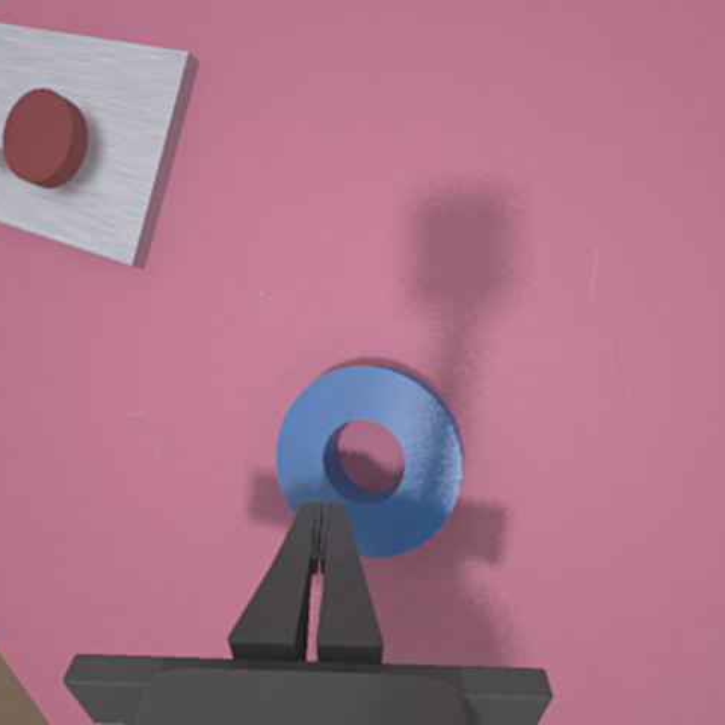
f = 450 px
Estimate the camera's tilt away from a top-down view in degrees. 15 deg
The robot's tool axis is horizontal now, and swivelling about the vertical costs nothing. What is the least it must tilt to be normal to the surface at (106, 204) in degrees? 90 deg
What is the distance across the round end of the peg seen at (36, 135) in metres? 0.045 meters
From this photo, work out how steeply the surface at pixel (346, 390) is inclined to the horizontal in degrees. 0 deg
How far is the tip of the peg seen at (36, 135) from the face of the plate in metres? 0.009 meters
